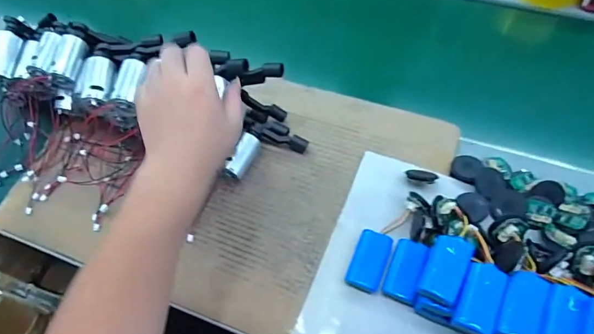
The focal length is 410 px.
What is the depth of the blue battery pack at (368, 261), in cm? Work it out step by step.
Edge pixels: (380, 232), (360, 290)
True span ~ 6.9 cm
Apparent span = sqrt((380 - 360)**2 + (290 - 232)**2) = 61 px
Depth = focal length * true span / apparent span = 410 * 6.9 / 61 = 46.4 cm
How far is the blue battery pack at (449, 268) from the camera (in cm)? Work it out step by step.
Edge pixels: (457, 237), (432, 305)
True span ~ 7.4 cm
Apparent span = sqrt((457 - 432)**2 + (305 - 237)**2) = 72 px
Depth = focal length * true span / apparent span = 410 * 7.4 / 72 = 42.1 cm
